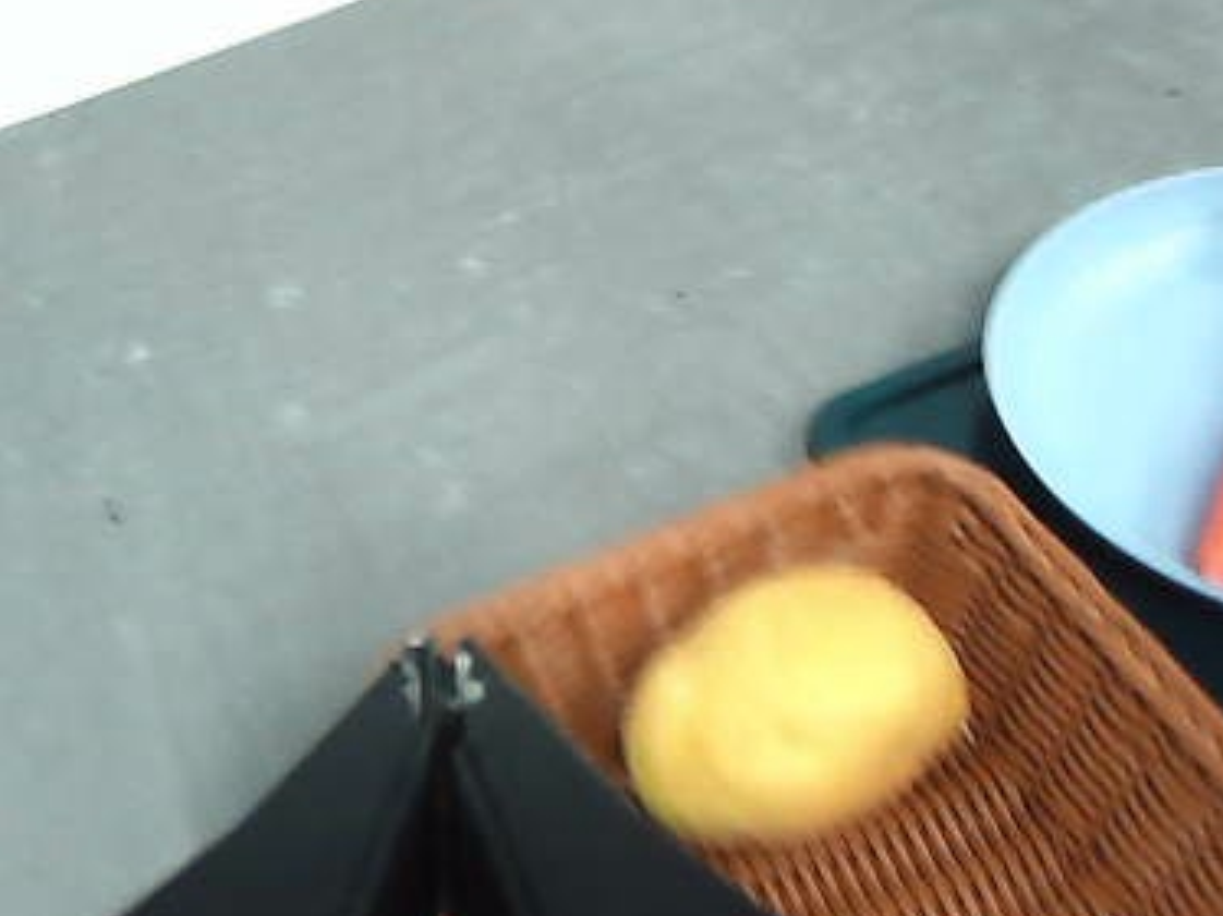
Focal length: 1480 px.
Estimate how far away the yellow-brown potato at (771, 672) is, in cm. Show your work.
True span ≈ 6.4 cm
Edges: (731, 593), (844, 818)
Span in pixels = √((844 − 731)² + (818 − 593)²) = 252 px
Distance from the camera = focal length × true span ÷ span in pixels = 1480 × 6.4 ÷ 252 = 37.6 cm
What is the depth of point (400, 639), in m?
0.500
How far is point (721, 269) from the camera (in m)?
0.597
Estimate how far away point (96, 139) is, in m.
0.738
